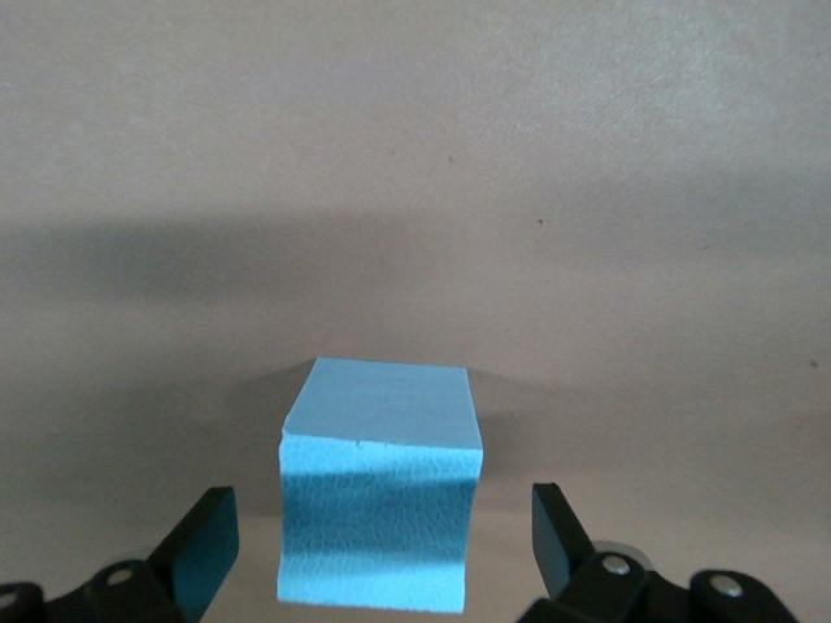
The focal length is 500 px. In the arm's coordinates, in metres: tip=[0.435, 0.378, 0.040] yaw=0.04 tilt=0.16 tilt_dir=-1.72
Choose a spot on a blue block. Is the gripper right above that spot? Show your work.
Blue block: at (382, 441)
Going straight down, the gripper lands at: (385, 496)
Error right in the image ≈ 0.002 m
Error up in the image ≈ 0.033 m
Image right, in the arm's axes = (cos(yaw), sin(yaw)) = (cos(0.04), sin(0.04)) = (0.999, 0.040)
Image up, in the arm's axes = (-sin(yaw), cos(yaw)) = (-0.040, 0.999)
Move = error right * image right + error up * image up = 0.002 * (0.999, 0.040) + 0.033 * (-0.040, 0.999) = (0.001, 0.033) m
New position = tip + move = (0.435, 0.378) + (0.001, 0.033) = (0.436, 0.411) m
Length of the move = sqrt(0.001^2 + 0.033^2) = 0.033 m
Lined up (within 0.02 m)? 0.033 >= 0.02, so no
